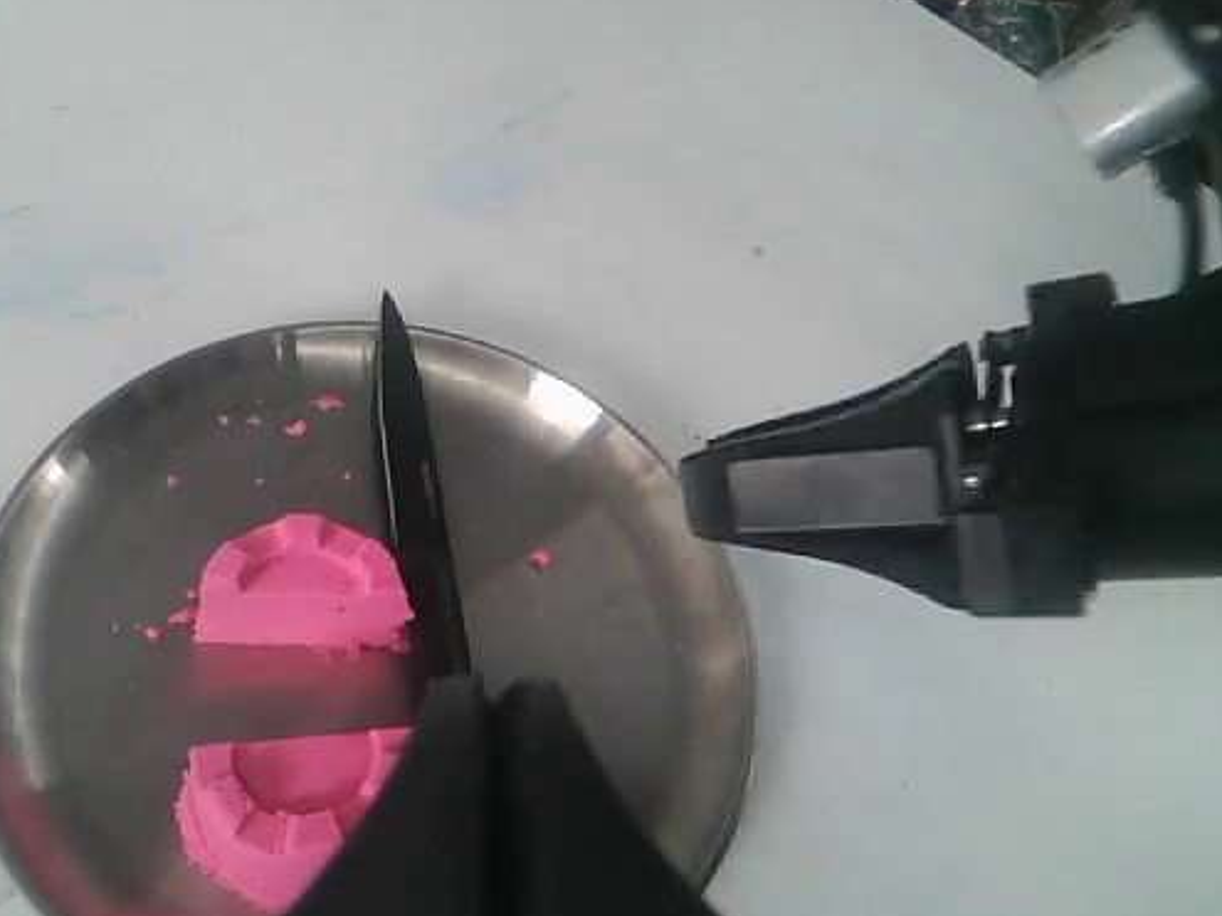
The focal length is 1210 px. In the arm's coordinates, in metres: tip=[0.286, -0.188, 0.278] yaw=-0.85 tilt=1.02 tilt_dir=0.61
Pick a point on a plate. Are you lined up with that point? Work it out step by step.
Plate: pixel (591, 591)
Going straight down, the gripper lands: below the image
Offset right in the image: about 0.083 m
Offset up in the image: about 0.180 m
Image right, in the arm's axes = (cos(yaw), sin(yaw)) = (cos(-0.85), sin(-0.85)) = (0.660, -0.751)
Image up, in the arm's axes = (-sin(yaw), cos(yaw)) = (0.751, 0.660)
Move = offset right * image right + offset up * image up = 0.083 * (0.660, -0.751) + 0.180 * (0.751, 0.660) = (0.190, 0.056) m
New position = tip + move = (0.286, -0.188) + (0.190, 0.056) = (0.476, -0.132) m
Length of the move = sqrt(0.190^2 + 0.056^2) = 0.198 m
Lined up (within 0.02 m)? 0.198 >= 0.02, so no
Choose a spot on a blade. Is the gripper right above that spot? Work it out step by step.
Blade: pixel (415, 509)
Going straight down, the gripper lands: below the image
Offset right in the image: about 0.017 m
Offset up in the image: about 0.206 m
Image right, in the arm's axes = (cos(yaw), sin(yaw)) = (cos(-0.85), sin(-0.85)) = (0.660, -0.751)
Image up, in the arm's axes = (-sin(yaw), cos(yaw)) = (0.751, 0.660)
Move = offset right * image right + offset up * image up = 0.017 * (0.660, -0.751) + 0.206 * (0.751, 0.660) = (0.166, 0.123) m
New position = tip + move = (0.286, -0.188) + (0.166, 0.123) = (0.452, -0.065) m
Length of the move = sqrt(0.166^2 + 0.123^2) = 0.207 m
Lined up (within 0.02 m)? 0.207 >= 0.02, so no
